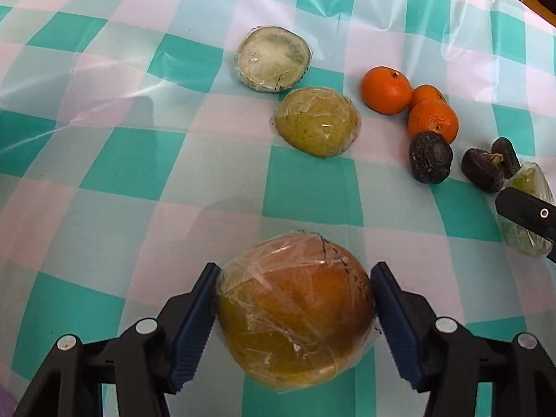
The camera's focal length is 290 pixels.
[request] After releasing the plastic-wrapped yellow-red fruit located at (295,302), which way in the camera image should the wrist move to get to the dark wrinkled fruit located at (430,154), left or right?
[reply] right
[request] After an up-down flip of the picture, where would the dark wrinkled fruit located at (430,154) sit relative to the green fruit located at (319,121): right or left?
[reply] right
[request] Does the green fruit located at (319,121) fall short of being as far from the camera as the plastic-wrapped yellow-red fruit located at (295,302)?
[reply] no
[request] Someone ordered these by distance from the lens, farthest first: the plastic-wrapped yellow-red fruit located at (295,302), then the dark wrinkled fruit located at (430,154). Is that wrong or correct?
[reply] wrong
